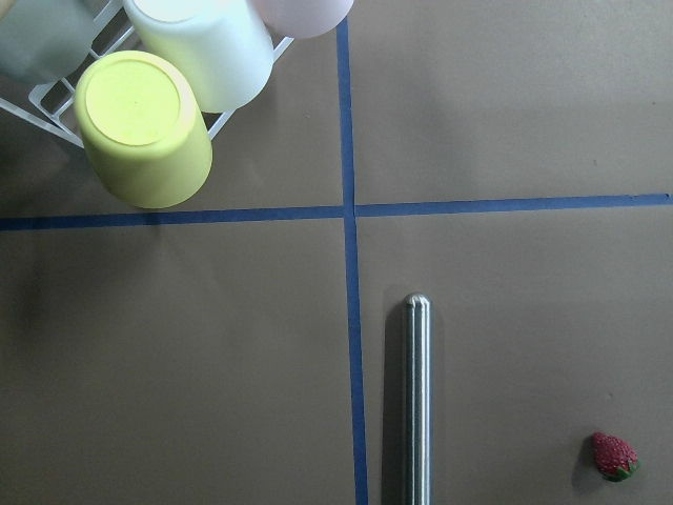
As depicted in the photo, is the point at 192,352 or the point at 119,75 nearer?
the point at 119,75

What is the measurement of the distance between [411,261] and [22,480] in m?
0.352

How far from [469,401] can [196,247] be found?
251mm

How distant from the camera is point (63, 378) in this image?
384mm

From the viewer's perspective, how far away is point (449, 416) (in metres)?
0.391

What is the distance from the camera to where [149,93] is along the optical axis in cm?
23.9

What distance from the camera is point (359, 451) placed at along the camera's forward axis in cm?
38.9

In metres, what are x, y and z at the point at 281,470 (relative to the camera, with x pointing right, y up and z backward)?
(-0.044, -0.170, -0.386)

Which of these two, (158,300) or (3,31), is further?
(158,300)

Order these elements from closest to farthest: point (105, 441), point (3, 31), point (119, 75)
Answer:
point (119, 75) → point (3, 31) → point (105, 441)

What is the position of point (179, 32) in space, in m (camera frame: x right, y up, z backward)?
(-0.079, 0.111, -0.243)

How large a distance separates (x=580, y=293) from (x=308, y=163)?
0.804 ft

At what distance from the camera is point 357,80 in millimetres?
399

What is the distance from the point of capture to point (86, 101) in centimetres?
23.1

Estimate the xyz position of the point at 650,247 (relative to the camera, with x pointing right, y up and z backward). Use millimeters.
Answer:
(257, 6, -400)

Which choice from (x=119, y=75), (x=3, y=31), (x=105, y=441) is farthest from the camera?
(x=105, y=441)

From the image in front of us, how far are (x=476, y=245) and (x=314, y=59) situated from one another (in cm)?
20.1

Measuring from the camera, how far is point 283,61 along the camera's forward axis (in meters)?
0.398

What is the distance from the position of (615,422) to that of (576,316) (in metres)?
0.091

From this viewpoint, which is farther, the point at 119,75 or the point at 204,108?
the point at 204,108

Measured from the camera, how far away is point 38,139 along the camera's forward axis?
1.280 feet

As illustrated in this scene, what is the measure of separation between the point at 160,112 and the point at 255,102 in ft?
0.546

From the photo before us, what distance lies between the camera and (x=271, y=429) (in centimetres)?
38.7
